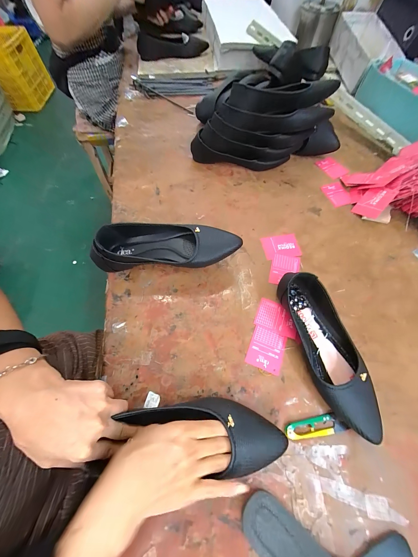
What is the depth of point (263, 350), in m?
0.348
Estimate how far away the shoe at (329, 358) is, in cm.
32.3
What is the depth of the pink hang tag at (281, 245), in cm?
44.7
